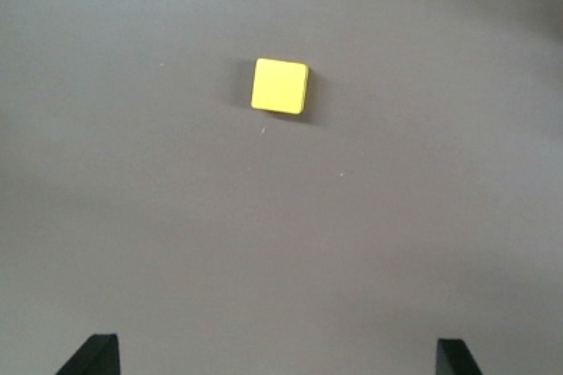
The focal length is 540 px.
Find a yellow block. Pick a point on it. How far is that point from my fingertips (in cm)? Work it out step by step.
Where the fingertips would meet: at (282, 351), depth ≈ 16.4 cm
Yellow block: at (279, 80), depth ≈ 53.3 cm
Ahead = object depth - fingertip depth = 53.3 - 16.4 = 36.9 cm
Right of the fingertips ≈ -2.8 cm
Down from the fingertips ≈ -13.4 cm
Total distance = √(ahead² + right² + down²) = √(36.9² + (-2.8)² + (-13.4)²) = 39.4 cm
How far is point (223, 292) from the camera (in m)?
0.618
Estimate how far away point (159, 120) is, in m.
0.593
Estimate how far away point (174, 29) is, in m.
0.579
